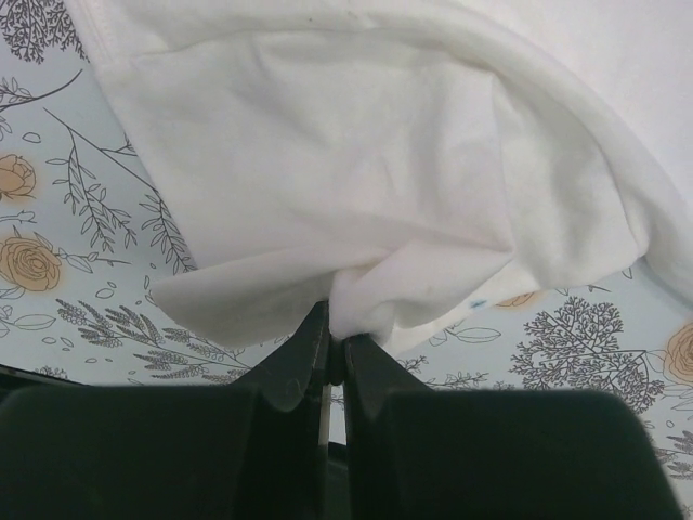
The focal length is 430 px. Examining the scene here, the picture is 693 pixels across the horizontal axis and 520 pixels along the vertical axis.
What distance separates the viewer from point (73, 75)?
157 mm

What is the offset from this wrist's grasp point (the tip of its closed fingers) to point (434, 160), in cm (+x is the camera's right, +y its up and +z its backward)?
(3.7, 5.6, -0.5)

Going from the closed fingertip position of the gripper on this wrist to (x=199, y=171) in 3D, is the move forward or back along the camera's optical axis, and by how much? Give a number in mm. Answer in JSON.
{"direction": "forward", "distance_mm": 19}

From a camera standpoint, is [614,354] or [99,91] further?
[614,354]

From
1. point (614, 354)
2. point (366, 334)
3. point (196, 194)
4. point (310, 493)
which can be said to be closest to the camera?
point (310, 493)

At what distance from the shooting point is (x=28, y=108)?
16.2 centimetres

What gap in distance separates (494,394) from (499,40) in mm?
143

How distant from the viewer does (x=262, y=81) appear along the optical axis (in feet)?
0.499

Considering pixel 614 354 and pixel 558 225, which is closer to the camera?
pixel 558 225

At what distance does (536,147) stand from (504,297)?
2.52 inches

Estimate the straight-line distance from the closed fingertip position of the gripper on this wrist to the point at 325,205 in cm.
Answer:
4.4

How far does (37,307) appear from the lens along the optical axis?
19.7cm

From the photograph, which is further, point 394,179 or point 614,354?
point 614,354

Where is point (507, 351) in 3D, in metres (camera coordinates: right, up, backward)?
(0.081, -0.042, -0.202)

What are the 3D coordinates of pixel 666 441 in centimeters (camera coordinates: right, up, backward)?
(17.4, -9.4, -22.3)

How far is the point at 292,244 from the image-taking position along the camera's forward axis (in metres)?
0.173

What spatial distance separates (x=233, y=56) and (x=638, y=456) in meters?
0.159

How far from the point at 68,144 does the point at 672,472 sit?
34.0 centimetres

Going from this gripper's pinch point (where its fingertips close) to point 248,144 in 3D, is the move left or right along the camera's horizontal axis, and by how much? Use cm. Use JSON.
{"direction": "left", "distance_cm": 3.3}

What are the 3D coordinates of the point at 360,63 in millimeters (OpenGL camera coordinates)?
(8, 71, -149)

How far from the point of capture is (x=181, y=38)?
149 mm

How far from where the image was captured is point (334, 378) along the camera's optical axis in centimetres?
11.1

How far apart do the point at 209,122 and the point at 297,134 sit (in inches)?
1.33

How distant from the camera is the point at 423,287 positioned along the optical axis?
13.5cm

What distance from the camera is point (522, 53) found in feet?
0.467

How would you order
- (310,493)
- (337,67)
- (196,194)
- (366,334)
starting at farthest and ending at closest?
(196,194) → (337,67) → (366,334) → (310,493)

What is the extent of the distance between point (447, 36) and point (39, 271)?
0.195 m
